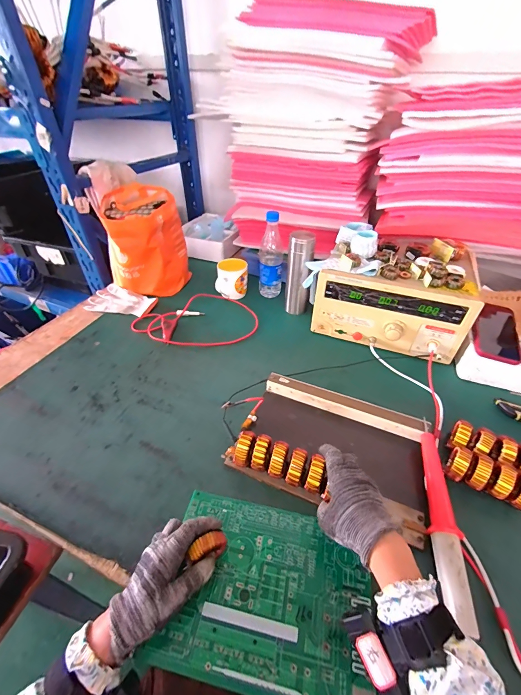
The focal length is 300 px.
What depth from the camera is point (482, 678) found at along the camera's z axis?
24.6 cm

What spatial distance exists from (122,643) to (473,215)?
37.48 inches

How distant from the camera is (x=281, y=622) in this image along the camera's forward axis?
0.35 m

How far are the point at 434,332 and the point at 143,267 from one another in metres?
0.72

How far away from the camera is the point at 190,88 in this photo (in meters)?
1.04

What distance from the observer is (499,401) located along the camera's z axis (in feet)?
1.91

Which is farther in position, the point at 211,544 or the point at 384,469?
the point at 384,469

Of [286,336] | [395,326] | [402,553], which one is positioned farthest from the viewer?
[286,336]

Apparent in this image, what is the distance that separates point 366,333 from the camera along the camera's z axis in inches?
27.57

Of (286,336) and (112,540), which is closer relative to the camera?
(112,540)

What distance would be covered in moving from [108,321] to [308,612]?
0.72 m

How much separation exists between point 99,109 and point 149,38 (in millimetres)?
467

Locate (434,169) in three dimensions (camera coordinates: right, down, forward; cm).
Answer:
(38.7, -39.7, 66.8)

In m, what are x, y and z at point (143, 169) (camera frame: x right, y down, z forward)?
(-0.377, -0.575, 0.968)

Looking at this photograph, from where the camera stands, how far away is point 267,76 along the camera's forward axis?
0.76 meters

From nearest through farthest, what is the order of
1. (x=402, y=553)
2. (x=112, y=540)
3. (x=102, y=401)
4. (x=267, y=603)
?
(x=402, y=553) < (x=267, y=603) < (x=112, y=540) < (x=102, y=401)

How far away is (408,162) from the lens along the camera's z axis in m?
0.68

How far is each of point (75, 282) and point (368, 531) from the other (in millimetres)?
1208

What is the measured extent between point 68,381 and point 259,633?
0.54m

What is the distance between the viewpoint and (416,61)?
78.5 centimetres

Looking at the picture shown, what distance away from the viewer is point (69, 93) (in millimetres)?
694

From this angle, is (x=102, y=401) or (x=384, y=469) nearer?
(x=384, y=469)

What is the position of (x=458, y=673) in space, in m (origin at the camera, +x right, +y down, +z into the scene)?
(0.163, 0.268, 0.247)
